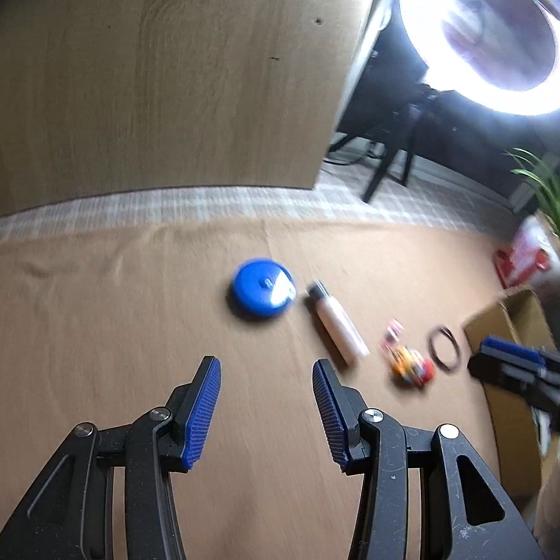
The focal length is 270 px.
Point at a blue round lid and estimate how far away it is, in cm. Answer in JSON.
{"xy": [262, 293], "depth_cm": 20.4}
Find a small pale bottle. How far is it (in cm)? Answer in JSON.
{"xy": [338, 322], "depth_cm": 20.0}
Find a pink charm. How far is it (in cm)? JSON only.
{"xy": [409, 365], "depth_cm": 19.6}
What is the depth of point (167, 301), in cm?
19.6
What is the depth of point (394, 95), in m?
0.260
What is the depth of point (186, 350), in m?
0.181
